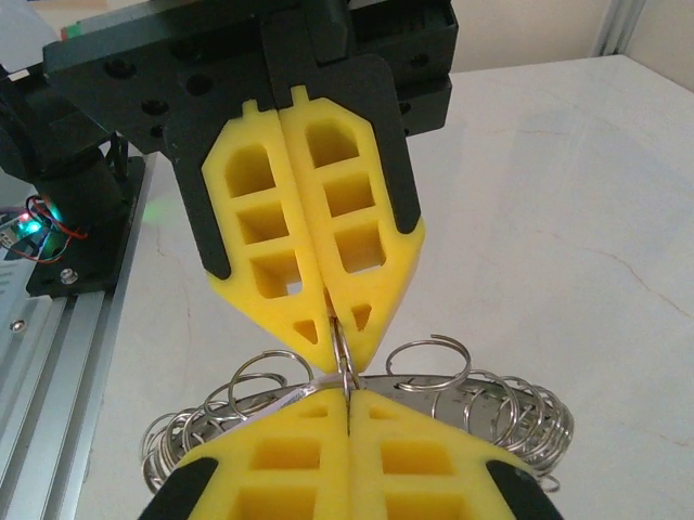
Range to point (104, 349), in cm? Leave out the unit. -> 31.6
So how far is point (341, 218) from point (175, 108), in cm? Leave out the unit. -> 5.8
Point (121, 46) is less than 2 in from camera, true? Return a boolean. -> False
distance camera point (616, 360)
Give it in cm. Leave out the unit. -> 28.8
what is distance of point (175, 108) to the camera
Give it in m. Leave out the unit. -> 0.114
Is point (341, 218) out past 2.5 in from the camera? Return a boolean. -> True
